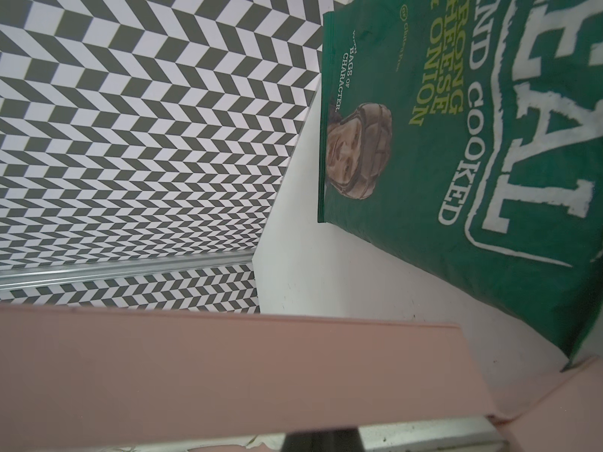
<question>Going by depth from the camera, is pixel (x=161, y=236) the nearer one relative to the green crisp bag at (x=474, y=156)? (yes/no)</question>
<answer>no</answer>
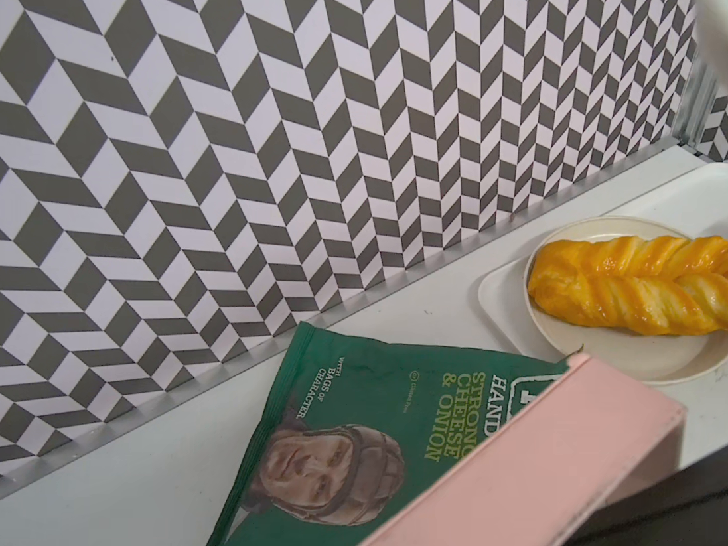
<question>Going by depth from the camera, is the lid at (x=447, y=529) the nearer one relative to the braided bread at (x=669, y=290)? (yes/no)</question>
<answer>yes</answer>
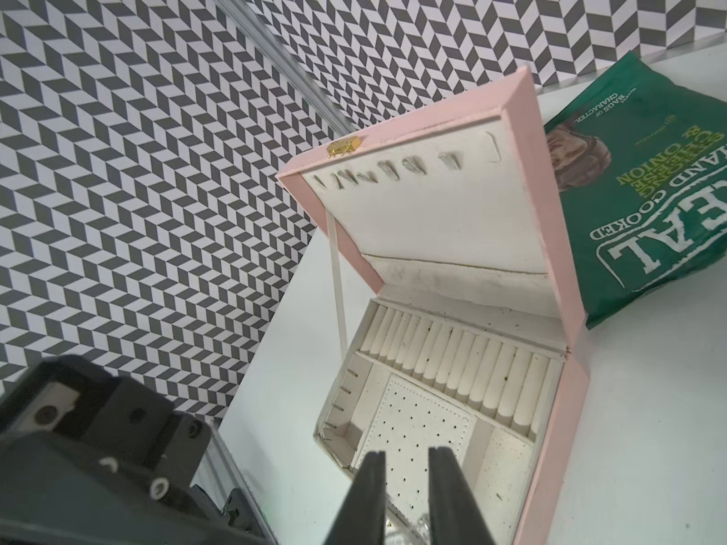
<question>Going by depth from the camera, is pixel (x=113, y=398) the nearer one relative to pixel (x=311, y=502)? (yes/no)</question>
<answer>yes</answer>
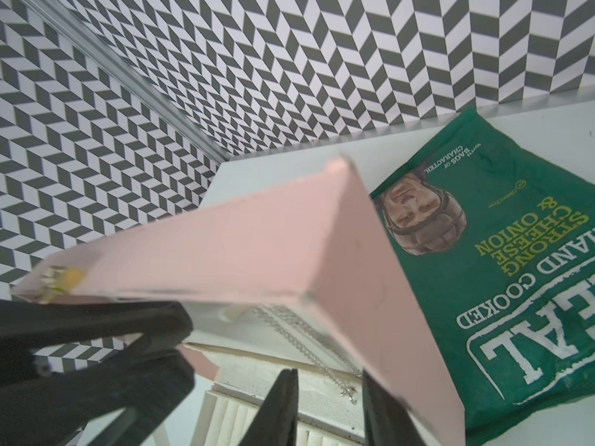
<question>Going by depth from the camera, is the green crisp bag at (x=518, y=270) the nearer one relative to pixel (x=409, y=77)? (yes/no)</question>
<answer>yes</answer>
